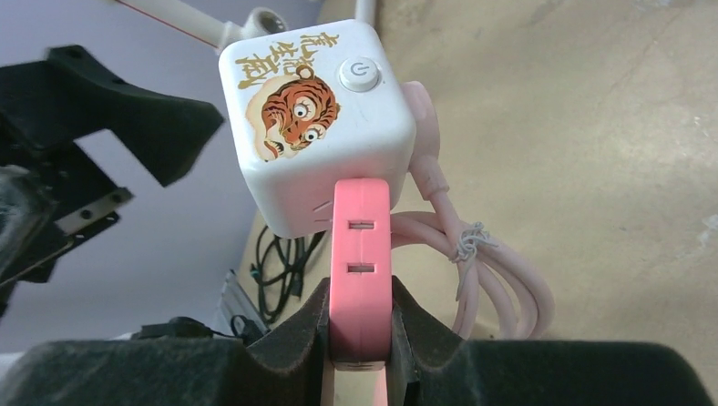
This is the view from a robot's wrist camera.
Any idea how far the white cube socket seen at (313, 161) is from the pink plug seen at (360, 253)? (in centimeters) I get 3.1 centimeters.
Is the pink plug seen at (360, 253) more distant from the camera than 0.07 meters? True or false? true
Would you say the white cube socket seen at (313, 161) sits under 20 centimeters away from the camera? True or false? true
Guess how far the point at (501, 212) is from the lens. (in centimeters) The point at (501, 212) sits about 26.6 centimeters away.
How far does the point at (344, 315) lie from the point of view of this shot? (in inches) 4.0 inches.
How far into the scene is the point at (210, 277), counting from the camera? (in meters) It's roughly 0.754 meters from the lens.
